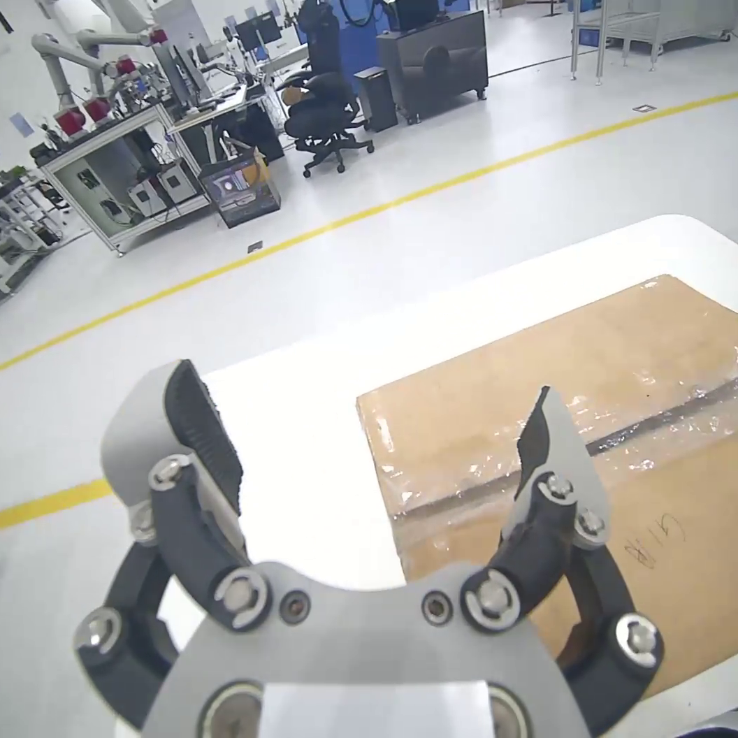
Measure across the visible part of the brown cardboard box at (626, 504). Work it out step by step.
Real size ≈ 25.1 cm
Endpoints: (552, 319), (694, 674)
Size in pixels = √((694 − 552)² + (674 − 319)²) = 382 px
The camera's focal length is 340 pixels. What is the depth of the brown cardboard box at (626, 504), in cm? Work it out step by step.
Depth = focal length × real size / size in pixels = 340 × 25.1 / 382 = 22.3 cm
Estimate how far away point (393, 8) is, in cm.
262.2
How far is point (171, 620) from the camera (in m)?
0.385
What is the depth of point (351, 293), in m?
1.717
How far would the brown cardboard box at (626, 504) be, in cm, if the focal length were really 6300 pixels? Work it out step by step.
Depth = focal length × real size / size in pixels = 6300 × 25.1 / 382 = 414.0 cm
